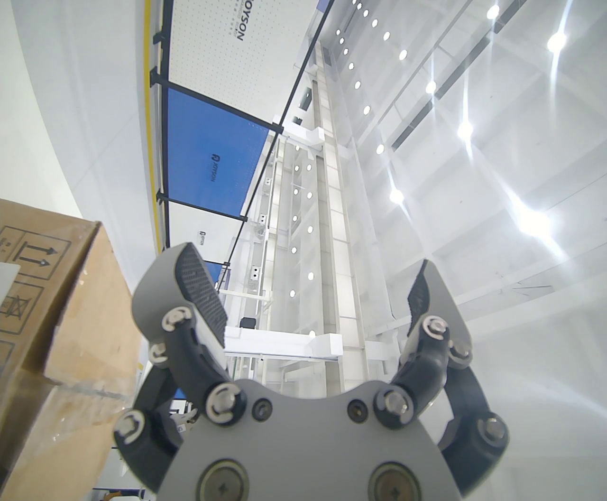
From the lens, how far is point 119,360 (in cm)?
28.8

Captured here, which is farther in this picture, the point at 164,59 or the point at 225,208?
the point at 225,208

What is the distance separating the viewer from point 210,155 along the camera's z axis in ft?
7.896

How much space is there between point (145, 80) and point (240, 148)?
0.922 metres

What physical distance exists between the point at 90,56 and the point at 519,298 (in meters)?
5.351

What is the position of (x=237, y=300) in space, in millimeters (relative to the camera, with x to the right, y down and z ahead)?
(-2193, 1516, 6827)

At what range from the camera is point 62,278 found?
0.485ft

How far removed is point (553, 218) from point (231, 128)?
4.286 meters

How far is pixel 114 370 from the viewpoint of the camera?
27.2cm

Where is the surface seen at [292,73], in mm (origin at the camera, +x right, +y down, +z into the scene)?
(-146, -1467, 1825)

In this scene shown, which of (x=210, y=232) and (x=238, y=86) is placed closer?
(x=238, y=86)

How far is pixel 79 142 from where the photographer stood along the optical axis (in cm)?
123.5

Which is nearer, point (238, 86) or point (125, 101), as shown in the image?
point (125, 101)

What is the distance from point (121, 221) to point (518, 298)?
5348 mm

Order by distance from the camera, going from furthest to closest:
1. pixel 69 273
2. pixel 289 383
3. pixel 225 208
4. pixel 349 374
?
pixel 289 383 > pixel 349 374 > pixel 225 208 > pixel 69 273

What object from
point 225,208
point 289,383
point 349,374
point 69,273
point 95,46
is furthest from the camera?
point 289,383

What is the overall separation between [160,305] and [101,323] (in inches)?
8.26

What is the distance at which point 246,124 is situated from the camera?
214.8cm

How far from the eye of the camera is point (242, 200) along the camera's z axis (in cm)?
294.7

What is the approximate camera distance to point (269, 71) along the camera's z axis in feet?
5.928

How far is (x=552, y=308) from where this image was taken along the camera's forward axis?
273.1 cm

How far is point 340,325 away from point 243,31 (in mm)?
5561

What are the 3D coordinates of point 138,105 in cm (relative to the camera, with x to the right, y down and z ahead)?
(-139.8, -118.3, 174.9)
